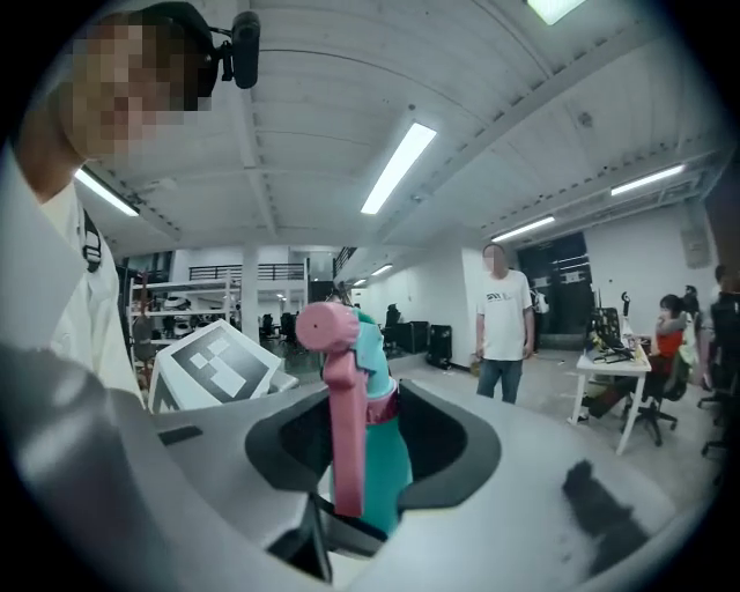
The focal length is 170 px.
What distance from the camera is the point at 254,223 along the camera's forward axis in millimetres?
2576

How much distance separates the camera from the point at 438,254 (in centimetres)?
384.4

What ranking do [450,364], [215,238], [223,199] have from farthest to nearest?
1. [450,364]
2. [215,238]
3. [223,199]

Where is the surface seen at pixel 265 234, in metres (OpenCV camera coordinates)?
(-2.053, -1.154, 2.883)

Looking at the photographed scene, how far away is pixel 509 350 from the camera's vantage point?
4.112 ft

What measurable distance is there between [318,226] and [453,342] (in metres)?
3.616

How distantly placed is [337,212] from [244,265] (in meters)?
2.016

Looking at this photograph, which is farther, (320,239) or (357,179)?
(320,239)

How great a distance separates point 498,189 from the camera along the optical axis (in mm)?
2101

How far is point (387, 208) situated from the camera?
271.5cm

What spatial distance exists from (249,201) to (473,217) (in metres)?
3.925

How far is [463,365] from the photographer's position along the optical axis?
3217 millimetres

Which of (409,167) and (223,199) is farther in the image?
(223,199)

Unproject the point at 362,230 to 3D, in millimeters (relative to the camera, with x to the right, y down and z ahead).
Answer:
(-240, -1331, 3461)

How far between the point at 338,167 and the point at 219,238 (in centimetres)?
265.5

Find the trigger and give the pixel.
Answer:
[337,393]

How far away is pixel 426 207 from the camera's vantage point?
2718 millimetres

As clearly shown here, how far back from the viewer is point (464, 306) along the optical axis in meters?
3.256
